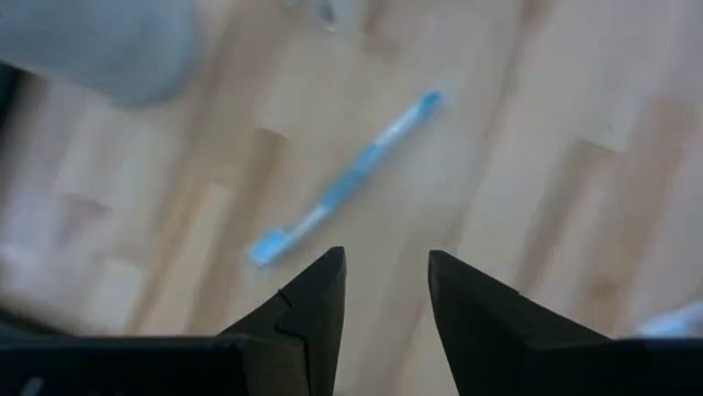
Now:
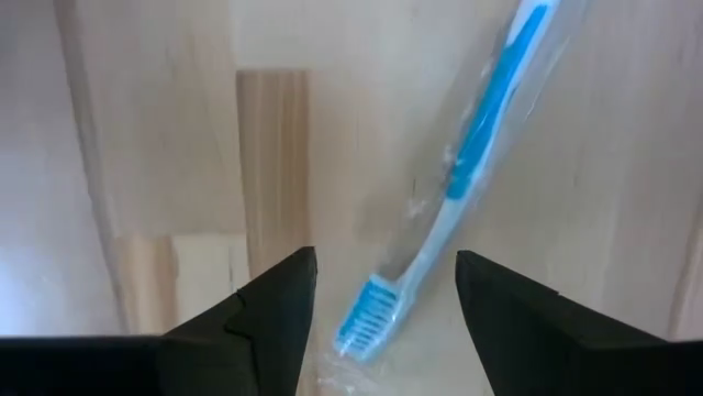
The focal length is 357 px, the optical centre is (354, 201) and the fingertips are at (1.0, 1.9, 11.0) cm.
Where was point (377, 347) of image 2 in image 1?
[270, 256]
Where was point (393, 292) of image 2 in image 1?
[287, 235]
